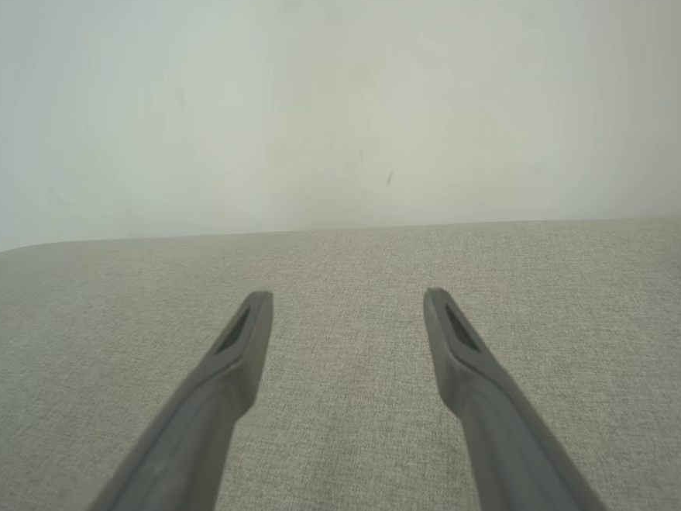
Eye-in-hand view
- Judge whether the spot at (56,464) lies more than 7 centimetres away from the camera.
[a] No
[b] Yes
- [b] Yes
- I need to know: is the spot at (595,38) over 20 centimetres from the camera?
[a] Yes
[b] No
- [a] Yes
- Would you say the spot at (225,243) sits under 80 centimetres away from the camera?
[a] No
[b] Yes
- [b] Yes
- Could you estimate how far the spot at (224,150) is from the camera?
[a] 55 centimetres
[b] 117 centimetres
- [a] 55 centimetres
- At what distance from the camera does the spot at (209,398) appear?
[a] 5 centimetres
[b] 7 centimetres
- [b] 7 centimetres
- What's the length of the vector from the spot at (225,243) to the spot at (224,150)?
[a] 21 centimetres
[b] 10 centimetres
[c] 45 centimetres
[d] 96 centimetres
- [a] 21 centimetres
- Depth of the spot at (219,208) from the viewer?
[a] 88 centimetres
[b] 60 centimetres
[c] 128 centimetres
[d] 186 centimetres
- [b] 60 centimetres
